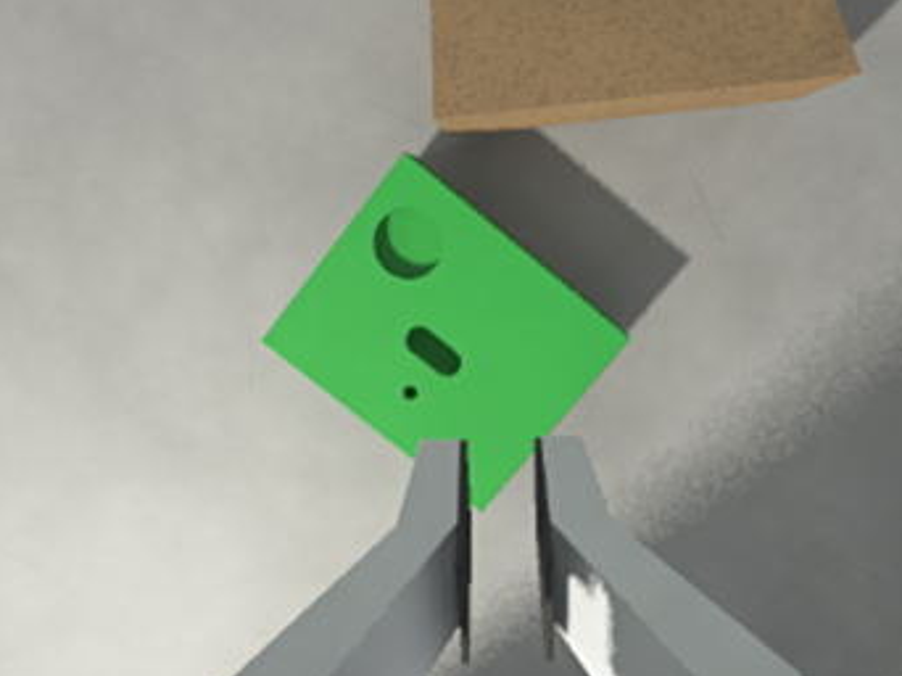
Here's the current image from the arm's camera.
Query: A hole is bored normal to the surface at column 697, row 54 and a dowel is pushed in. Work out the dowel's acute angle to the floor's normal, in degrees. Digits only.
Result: 39
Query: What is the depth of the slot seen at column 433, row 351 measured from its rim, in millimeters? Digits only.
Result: 10
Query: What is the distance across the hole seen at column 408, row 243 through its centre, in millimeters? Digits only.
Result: 23
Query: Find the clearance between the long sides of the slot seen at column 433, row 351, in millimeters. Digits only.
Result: 10
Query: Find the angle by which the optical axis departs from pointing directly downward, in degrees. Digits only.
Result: 10
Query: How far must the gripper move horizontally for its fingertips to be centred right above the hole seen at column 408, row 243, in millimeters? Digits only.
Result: 47
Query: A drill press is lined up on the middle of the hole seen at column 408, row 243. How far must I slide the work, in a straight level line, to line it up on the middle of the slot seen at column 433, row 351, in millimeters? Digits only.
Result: 35
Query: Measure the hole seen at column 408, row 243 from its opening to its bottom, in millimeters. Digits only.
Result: 6
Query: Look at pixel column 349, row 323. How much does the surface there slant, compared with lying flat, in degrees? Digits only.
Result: 0
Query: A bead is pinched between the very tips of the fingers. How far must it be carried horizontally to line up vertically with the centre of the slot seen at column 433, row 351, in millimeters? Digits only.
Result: 26
